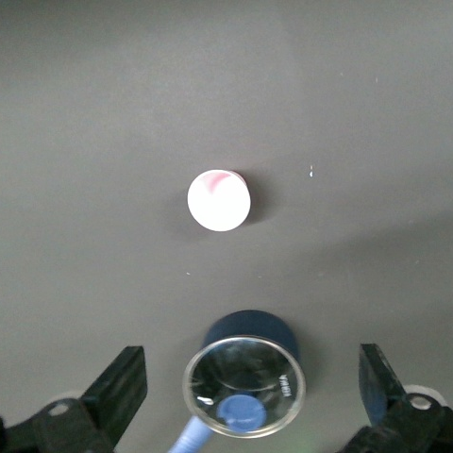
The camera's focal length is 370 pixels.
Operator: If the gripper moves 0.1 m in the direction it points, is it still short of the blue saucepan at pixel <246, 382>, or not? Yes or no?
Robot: yes
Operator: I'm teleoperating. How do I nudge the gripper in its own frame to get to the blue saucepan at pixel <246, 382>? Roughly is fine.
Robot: left by 3 cm, down by 18 cm and forward by 33 cm
